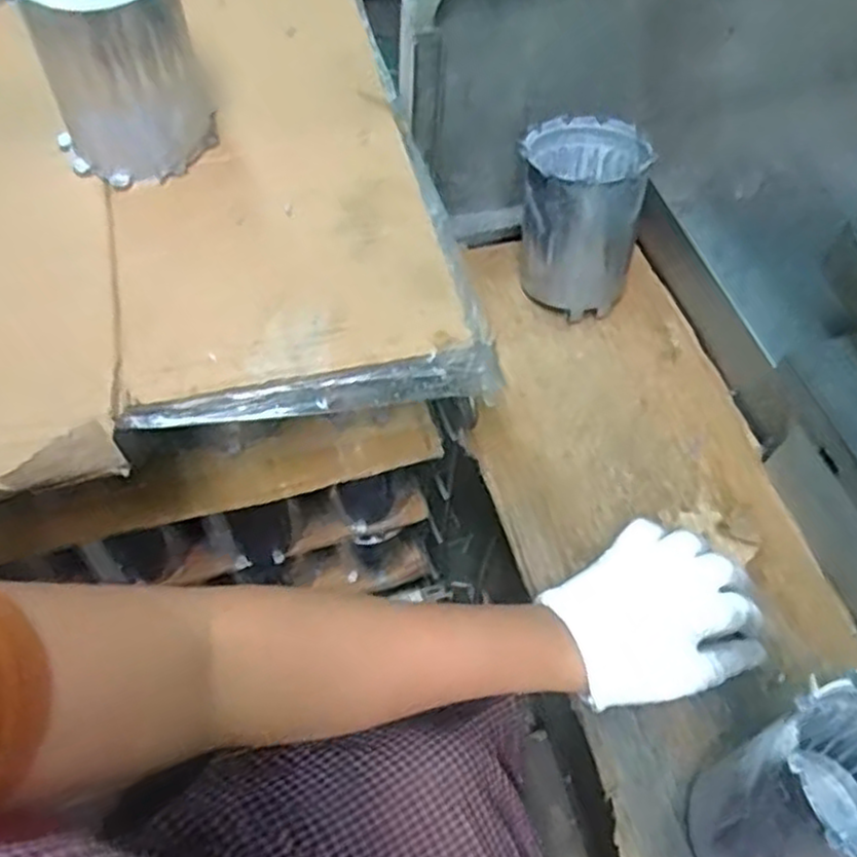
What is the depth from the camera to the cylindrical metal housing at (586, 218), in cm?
60.6
